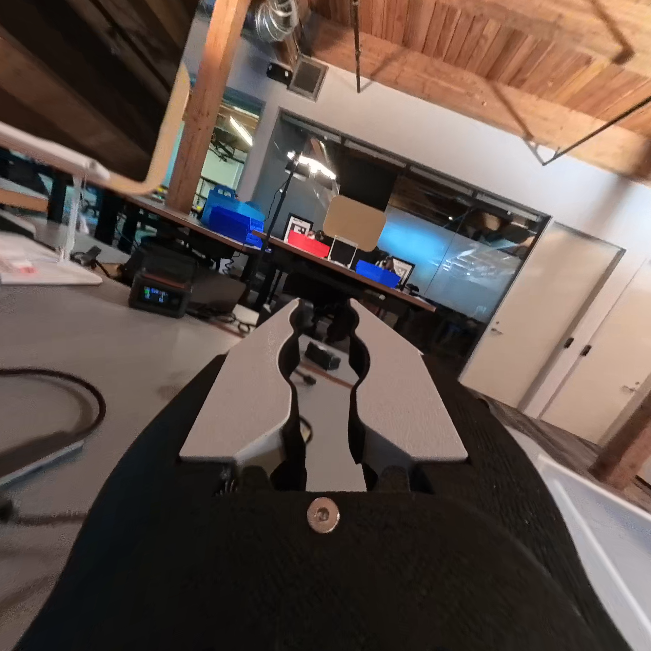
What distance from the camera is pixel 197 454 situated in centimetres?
6.4

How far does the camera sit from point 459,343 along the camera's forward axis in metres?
3.862

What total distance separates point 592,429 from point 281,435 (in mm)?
5437

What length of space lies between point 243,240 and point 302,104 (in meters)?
2.847

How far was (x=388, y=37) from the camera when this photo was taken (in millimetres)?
3108

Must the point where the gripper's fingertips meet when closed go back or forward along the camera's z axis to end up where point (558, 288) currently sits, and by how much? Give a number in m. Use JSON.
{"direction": "forward", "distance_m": 3.378}

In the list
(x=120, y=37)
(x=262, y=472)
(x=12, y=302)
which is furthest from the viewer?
(x=120, y=37)

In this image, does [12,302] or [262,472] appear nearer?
[262,472]

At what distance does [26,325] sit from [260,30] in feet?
12.072

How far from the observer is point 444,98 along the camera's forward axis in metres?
3.207

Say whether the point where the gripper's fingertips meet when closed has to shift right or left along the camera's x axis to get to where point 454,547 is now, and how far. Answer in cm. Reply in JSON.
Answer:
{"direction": "right", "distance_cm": 2.2}

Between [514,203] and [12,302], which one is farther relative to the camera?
[514,203]

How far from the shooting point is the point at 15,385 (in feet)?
0.672

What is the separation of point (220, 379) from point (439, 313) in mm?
4078

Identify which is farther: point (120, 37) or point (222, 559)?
point (120, 37)

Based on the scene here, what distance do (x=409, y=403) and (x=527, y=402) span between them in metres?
4.762

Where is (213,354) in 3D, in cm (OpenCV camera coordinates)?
(-15.2, 3.9, 37.1)

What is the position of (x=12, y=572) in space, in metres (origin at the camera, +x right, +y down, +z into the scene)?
(-0.136, 0.107, 0.119)

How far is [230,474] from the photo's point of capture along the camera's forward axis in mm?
63

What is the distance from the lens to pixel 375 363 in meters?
0.091

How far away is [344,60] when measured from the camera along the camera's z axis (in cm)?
328.9

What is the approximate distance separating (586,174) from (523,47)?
5.238 feet

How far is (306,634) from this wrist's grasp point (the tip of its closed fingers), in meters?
0.129

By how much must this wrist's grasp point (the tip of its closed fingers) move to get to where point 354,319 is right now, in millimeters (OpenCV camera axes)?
(13, 11, -38)

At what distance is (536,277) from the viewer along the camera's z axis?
3.541 m

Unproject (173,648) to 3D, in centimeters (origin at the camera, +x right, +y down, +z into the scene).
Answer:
(-2.0, 4.3, 3.7)

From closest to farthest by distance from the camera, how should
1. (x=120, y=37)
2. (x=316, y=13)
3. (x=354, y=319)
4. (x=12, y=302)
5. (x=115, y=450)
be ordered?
1. (x=354, y=319)
2. (x=115, y=450)
3. (x=12, y=302)
4. (x=120, y=37)
5. (x=316, y=13)
